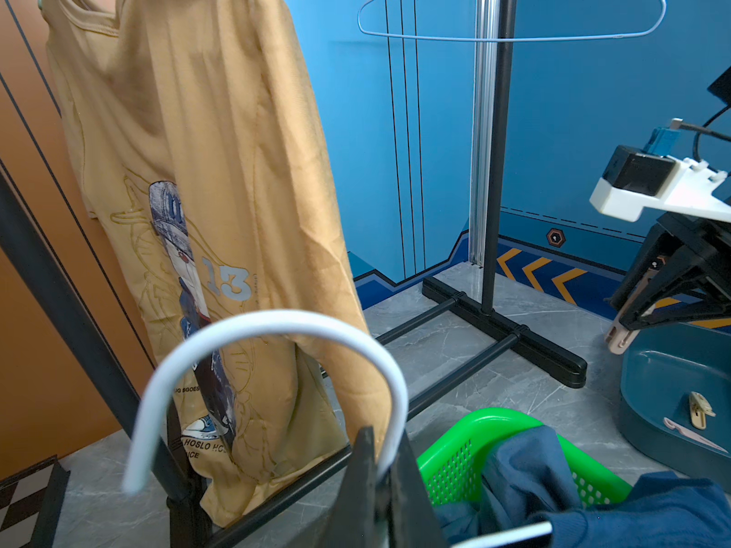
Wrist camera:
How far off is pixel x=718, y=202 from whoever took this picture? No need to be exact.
21 centimeters
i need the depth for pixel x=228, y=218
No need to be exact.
22 centimeters
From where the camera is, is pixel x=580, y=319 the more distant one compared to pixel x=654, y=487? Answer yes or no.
yes
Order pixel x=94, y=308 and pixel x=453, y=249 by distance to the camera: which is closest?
pixel x=94, y=308
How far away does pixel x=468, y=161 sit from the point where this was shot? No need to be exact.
82 centimeters
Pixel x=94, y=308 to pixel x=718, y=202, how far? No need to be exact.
73 centimeters
